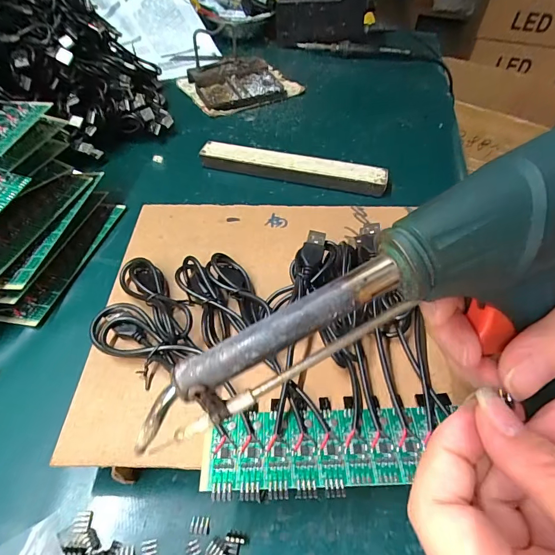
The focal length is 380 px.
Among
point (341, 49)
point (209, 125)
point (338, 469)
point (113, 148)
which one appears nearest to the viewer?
point (338, 469)

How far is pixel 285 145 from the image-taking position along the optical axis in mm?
462

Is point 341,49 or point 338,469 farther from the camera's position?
point 341,49

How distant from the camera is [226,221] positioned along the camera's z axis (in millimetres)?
313

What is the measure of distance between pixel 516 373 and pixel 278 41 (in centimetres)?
67.2

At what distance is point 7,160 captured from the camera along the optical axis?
29.5 centimetres

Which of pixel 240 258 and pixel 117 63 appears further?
pixel 117 63

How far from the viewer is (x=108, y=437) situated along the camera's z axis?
198 mm

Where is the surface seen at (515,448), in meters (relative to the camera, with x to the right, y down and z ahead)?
(0.078, 0.056, 0.124)

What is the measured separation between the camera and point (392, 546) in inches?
7.73

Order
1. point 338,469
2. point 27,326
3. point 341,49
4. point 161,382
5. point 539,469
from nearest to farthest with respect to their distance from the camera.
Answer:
point 539,469 → point 338,469 → point 161,382 → point 27,326 → point 341,49

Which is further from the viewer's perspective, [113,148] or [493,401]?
[113,148]

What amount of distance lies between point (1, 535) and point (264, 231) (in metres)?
0.242

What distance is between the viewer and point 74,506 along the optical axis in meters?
0.206

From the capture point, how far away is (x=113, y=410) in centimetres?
20.8

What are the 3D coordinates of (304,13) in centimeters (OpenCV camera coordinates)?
(4.4, -42.8, 61.4)

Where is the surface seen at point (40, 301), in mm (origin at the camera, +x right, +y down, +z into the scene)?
(-184, 18, 294)

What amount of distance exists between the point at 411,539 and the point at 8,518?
0.703 ft

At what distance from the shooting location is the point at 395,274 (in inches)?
4.99

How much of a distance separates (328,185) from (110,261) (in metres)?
0.225

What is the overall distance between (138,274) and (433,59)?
632 millimetres

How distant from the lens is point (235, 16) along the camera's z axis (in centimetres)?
65.3

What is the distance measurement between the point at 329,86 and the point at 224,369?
549 millimetres
